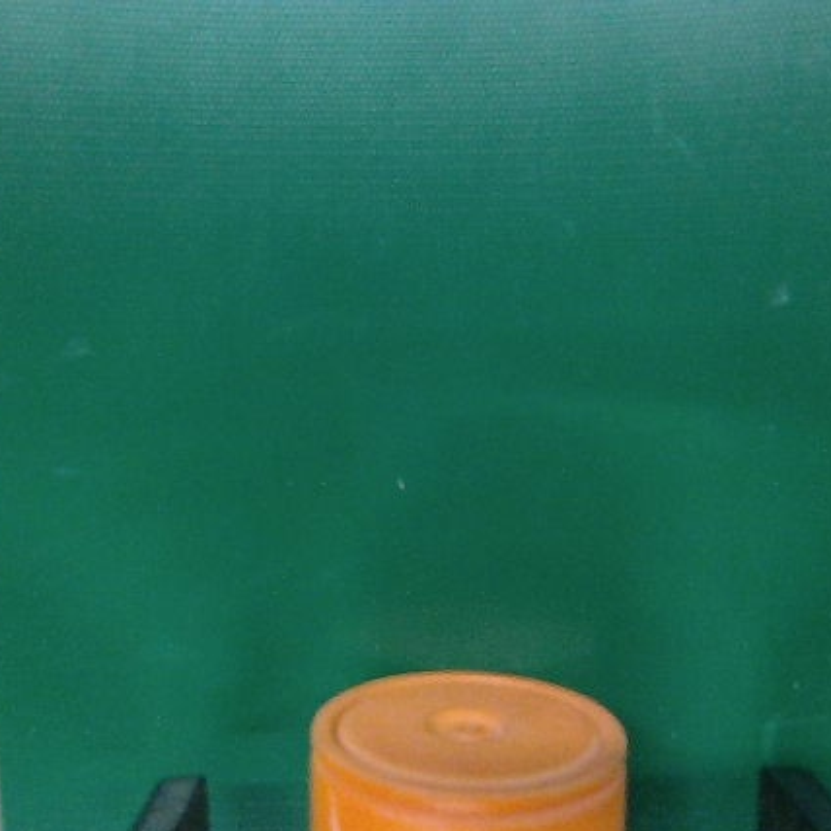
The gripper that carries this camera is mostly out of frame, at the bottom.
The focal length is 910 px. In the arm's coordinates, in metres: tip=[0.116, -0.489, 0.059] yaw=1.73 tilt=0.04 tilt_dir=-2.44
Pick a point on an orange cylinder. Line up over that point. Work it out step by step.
Orange cylinder: at (469, 793)
Spot straight below the gripper: (477, 792)
Gap right in the picture ≈ -0.002 m
Gap up in the picture ≈ 0.017 m
Picture right, in the arm's axes = (cos(yaw), sin(yaw)) = (cos(1.73), sin(1.73)) = (-0.159, 0.987)
Picture up, in the arm's axes = (-sin(yaw), cos(yaw)) = (-0.987, -0.159)
Move = gap right × picture right + gap up × picture up = -0.002 × (-0.159, 0.987) + 0.017 × (-0.987, -0.159) = (-0.016, -0.005) m
Goal = tip + move = (0.116, -0.489) + (-0.016, -0.005) = (0.100, -0.494) m
Distance to move = √((-0.016)² + (-0.005)²) = 0.017 m
Lined up before moving (within 0.02 m)? 0.017 < 0.02, so yes
